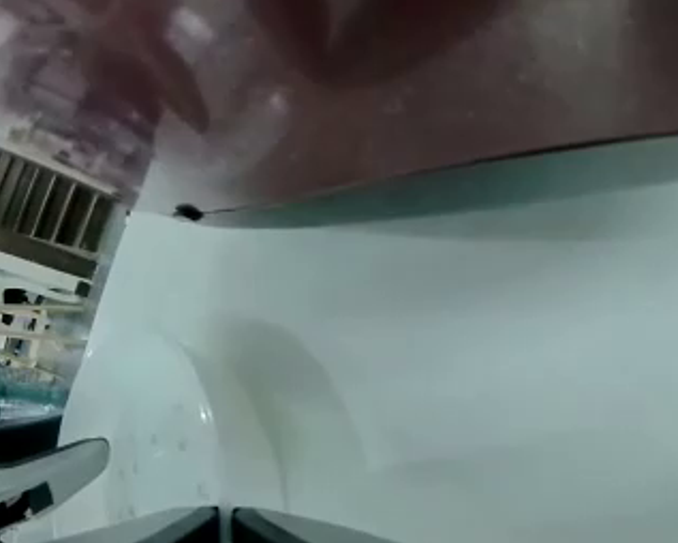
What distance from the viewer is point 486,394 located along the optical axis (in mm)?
104

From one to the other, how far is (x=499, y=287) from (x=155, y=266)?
0.262 meters

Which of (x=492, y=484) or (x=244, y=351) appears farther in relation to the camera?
(x=244, y=351)

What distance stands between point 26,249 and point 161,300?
2016mm

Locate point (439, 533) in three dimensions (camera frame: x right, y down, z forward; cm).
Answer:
(4.1, 8.4, 9.1)

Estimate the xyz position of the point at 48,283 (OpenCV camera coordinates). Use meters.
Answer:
(-1.750, -0.021, 1.466)

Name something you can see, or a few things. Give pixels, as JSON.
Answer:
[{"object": "white perforated steamer tray", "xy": [137, 422]}]

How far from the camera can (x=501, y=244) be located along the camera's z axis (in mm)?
121

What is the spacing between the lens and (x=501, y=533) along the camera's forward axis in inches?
3.26

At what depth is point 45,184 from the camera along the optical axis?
185.0cm

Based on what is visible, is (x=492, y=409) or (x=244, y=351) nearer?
(x=492, y=409)

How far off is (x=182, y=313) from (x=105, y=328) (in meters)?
0.167

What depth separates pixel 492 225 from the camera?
126 millimetres

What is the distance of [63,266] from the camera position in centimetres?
152.8

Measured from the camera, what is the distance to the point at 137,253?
29.3 cm

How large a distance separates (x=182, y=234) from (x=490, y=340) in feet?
0.771

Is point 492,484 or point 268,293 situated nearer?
point 492,484

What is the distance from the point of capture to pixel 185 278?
0.223 meters
